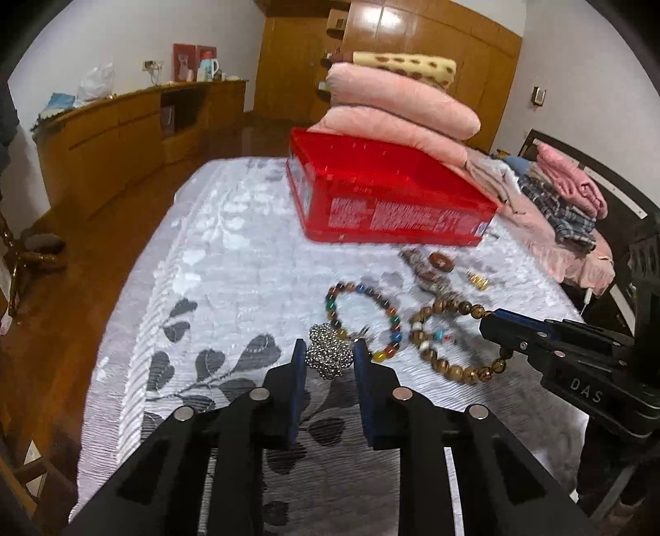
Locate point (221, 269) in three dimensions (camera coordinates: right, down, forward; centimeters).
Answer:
(-9.0, -1.0, 19.7)

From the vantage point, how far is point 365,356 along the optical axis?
0.348ft

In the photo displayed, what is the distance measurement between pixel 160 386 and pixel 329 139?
0.408m

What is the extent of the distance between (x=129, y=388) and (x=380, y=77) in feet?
3.566

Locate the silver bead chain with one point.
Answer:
(328, 355)

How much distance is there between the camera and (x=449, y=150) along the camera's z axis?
869 mm

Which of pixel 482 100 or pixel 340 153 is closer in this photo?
pixel 340 153

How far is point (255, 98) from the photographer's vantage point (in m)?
3.069

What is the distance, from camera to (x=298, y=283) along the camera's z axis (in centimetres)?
20.1

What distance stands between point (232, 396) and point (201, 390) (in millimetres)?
19

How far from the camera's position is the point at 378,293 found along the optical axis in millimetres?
203

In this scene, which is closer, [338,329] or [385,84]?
[338,329]

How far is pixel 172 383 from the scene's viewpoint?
0.396 ft

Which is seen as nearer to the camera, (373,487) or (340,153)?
(373,487)

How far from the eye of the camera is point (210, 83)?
1448mm

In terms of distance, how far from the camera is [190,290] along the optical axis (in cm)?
17.4

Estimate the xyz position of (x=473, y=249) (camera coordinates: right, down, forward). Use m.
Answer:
(0.195, -0.043, 0.305)

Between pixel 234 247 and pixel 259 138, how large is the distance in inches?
99.86
